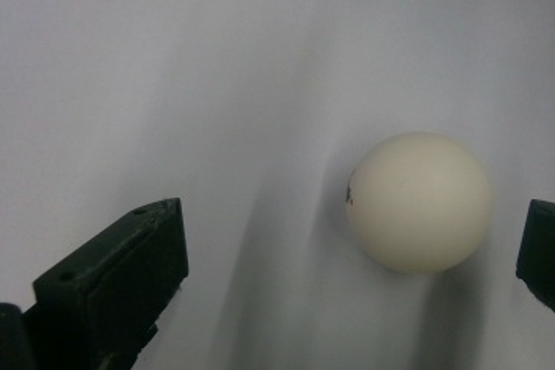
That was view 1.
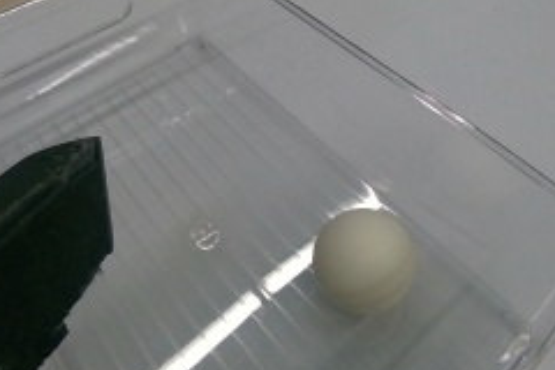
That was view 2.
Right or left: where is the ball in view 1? Right.
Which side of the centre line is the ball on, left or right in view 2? Right.
